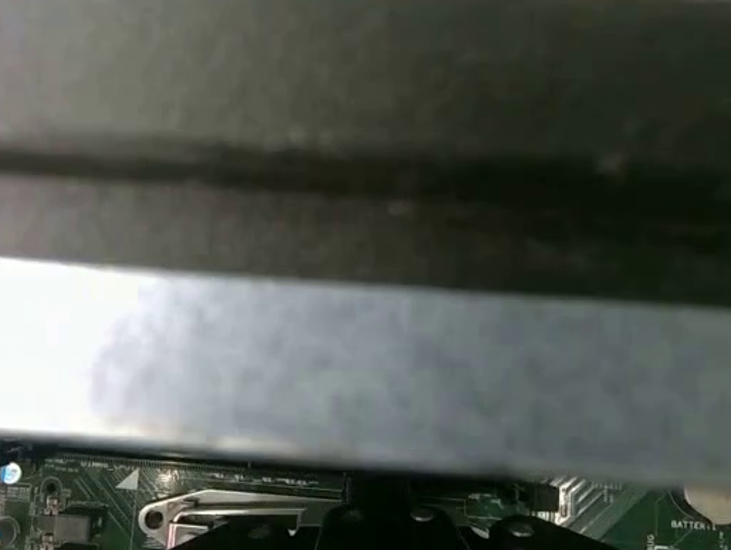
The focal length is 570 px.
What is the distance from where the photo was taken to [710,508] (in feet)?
0.535

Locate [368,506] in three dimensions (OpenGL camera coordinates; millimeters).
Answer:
(1, -48, -117)

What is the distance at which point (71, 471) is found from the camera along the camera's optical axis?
0.535 ft

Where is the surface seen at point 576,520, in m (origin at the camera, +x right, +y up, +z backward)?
(0.061, -0.071, -0.168)

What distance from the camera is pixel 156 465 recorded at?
164mm

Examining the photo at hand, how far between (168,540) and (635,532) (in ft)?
0.442

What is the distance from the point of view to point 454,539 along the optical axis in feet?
0.346

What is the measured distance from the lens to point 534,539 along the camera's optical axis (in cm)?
10.5

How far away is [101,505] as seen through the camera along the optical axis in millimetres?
162

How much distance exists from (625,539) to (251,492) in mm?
109

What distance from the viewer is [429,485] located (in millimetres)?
166

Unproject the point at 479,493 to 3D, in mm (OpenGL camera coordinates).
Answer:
(33, -64, -167)

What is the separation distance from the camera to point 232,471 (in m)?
0.164

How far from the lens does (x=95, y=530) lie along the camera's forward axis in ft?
0.526
